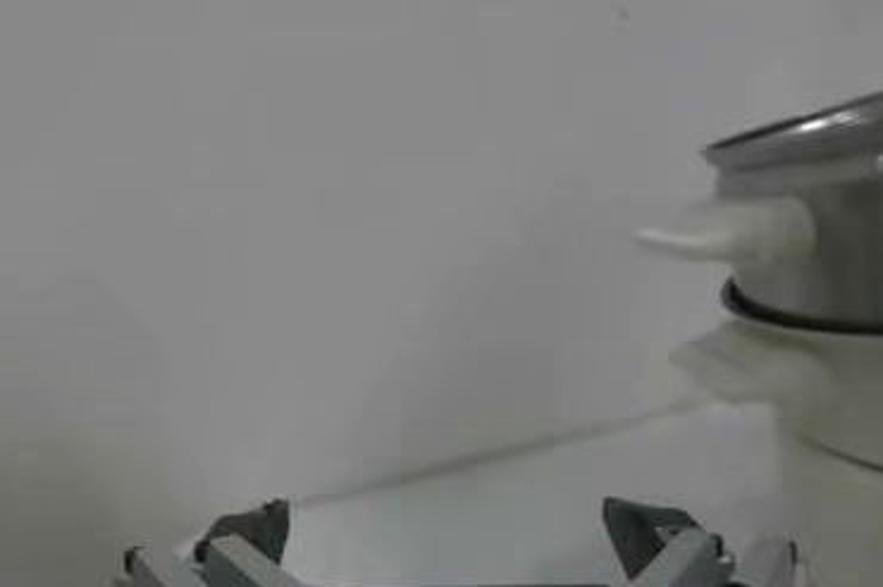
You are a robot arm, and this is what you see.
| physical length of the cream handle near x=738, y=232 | 71 mm |
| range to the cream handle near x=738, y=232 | 295 mm |
